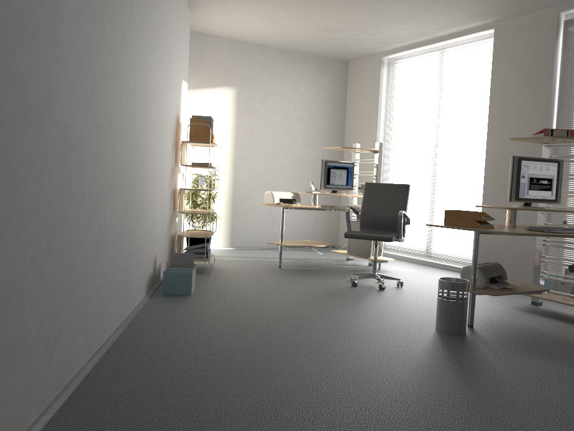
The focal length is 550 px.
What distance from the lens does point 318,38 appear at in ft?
24.8

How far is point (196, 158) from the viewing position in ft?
25.1

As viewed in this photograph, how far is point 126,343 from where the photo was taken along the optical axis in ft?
10.7

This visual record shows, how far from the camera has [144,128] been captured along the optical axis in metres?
4.05

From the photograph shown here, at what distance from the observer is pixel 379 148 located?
6.91 metres

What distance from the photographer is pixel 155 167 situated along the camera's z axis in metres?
4.63

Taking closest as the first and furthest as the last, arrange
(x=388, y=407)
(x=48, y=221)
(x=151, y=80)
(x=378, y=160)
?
(x=48, y=221)
(x=388, y=407)
(x=151, y=80)
(x=378, y=160)

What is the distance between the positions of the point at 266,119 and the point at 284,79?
0.68m

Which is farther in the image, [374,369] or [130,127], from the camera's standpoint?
[130,127]

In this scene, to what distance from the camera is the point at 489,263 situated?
4.48 metres

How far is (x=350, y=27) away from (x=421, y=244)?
3002 mm

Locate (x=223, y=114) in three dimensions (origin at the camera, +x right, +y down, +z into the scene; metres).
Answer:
(-0.90, -1.43, 7.80)

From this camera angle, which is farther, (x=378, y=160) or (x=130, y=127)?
(x=378, y=160)

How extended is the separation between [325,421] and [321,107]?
6.84 meters

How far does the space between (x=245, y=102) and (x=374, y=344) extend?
5.22 m

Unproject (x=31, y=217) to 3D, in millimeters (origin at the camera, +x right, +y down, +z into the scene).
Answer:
(-924, 7, 1989)

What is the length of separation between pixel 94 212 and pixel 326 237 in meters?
6.29

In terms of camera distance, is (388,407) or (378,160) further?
(378,160)

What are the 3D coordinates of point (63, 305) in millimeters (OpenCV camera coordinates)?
(-972, 388, 2390)

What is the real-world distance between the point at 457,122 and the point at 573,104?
1639mm

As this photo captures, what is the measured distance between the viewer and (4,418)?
1.84 m

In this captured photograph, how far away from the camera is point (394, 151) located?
26.9 feet

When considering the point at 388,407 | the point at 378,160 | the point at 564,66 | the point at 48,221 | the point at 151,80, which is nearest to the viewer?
the point at 48,221
